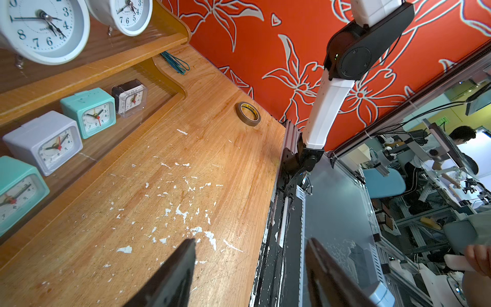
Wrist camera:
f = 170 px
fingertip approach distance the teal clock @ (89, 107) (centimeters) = 19.9
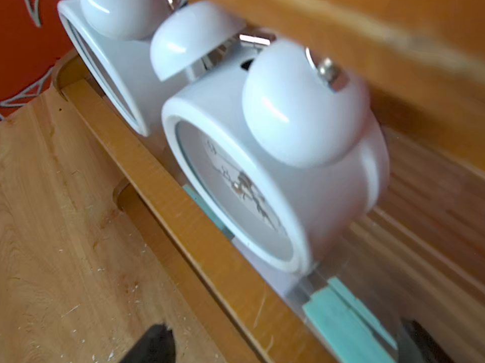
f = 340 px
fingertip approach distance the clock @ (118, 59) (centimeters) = 10.1
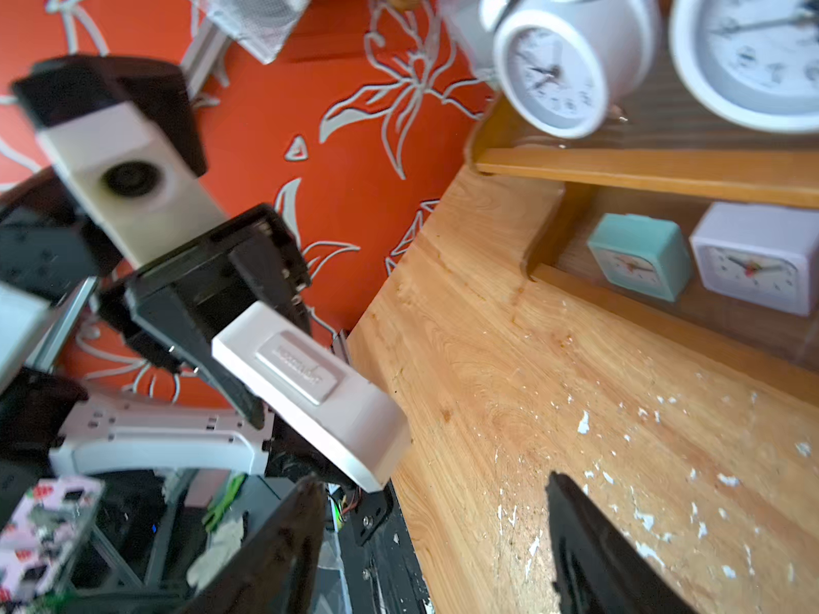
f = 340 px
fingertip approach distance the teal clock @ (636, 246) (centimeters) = 19.0
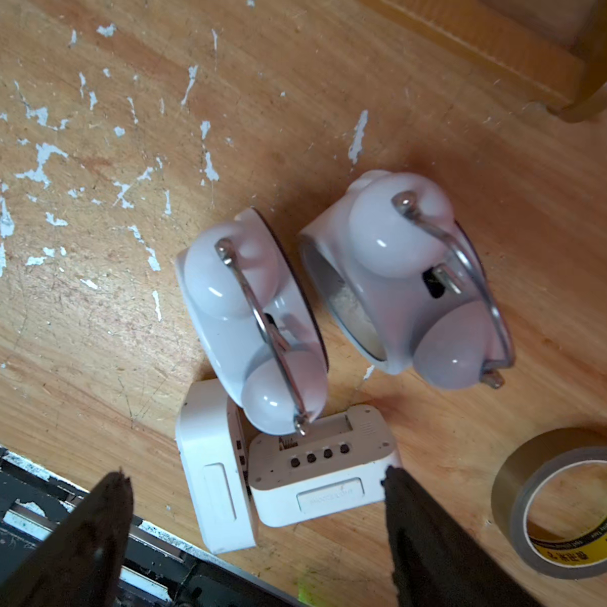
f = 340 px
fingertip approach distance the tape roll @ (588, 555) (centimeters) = 8.0
